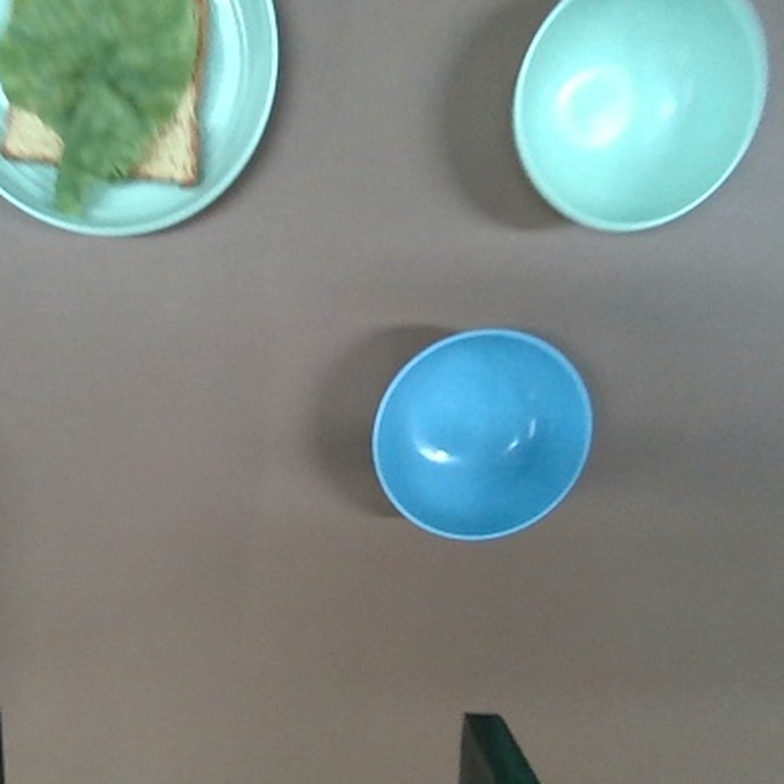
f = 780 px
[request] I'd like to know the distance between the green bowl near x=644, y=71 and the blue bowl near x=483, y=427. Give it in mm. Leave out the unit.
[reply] 230
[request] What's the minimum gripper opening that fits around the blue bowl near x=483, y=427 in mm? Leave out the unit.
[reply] 133
